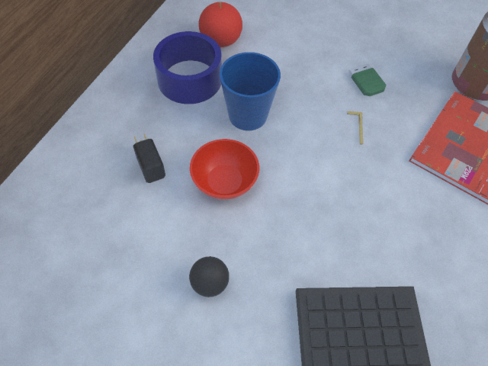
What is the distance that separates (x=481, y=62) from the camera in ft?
2.08

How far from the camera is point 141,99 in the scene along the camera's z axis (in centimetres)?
67.0

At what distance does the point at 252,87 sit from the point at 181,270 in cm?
26.8

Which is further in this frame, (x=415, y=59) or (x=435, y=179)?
(x=415, y=59)

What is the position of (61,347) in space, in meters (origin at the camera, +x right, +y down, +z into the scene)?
(-0.189, 0.170, 0.494)

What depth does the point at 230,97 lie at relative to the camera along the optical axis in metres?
0.59

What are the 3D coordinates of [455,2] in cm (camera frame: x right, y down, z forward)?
(35.4, -30.2, 79.7)

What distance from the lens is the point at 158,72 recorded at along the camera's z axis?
0.64 meters

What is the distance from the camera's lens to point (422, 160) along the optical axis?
617 mm

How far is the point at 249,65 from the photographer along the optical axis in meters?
0.62

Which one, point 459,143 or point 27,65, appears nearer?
point 459,143

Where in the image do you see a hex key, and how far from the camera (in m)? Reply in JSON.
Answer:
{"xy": [360, 124], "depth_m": 0.651}

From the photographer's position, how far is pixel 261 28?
0.75 m

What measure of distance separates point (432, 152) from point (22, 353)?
539mm

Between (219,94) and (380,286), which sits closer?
(380,286)

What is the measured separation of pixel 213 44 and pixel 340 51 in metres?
0.20

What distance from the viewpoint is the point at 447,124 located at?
0.65 metres

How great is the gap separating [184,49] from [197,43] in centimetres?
2.5
